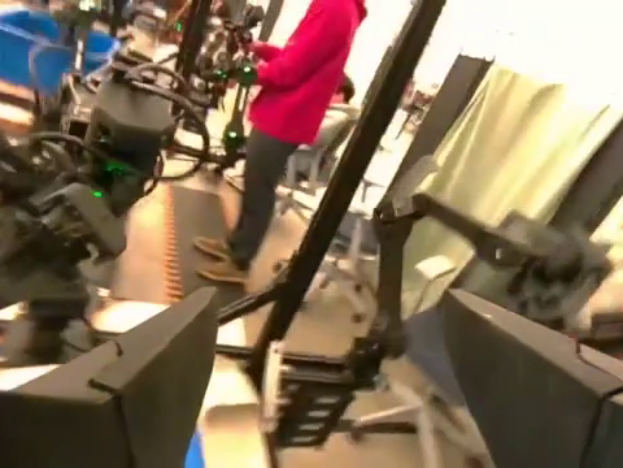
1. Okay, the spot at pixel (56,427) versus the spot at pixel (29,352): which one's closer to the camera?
spot at pixel (56,427)
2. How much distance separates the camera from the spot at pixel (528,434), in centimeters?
7.4
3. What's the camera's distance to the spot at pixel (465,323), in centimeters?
9.5
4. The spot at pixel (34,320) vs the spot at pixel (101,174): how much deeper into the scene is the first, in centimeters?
30.4
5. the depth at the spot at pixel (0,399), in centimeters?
3.7
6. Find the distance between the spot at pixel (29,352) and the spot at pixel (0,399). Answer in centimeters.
74.0
